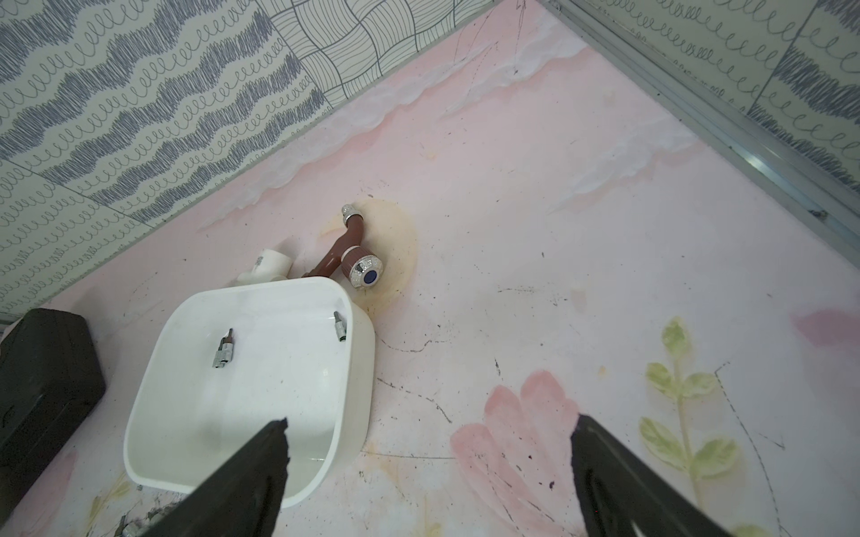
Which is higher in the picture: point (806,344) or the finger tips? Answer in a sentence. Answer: In the picture, point (806,344) appears higher than the finger tips.
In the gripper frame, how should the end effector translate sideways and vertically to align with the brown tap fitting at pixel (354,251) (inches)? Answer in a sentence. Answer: The gripper should go 3.0 inches left and 1.7 inches down.
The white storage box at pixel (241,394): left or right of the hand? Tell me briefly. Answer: Easy: left.
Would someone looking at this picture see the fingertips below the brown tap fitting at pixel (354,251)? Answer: Yes.
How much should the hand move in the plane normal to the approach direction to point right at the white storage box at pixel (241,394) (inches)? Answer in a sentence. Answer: Aligning the claw with the white storage box at pixel (241,394) in the gripper frame takes 8.2 inches left and 7.3 inches down.
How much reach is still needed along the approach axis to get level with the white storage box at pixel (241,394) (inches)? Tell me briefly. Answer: Approx. 6.8 inches.
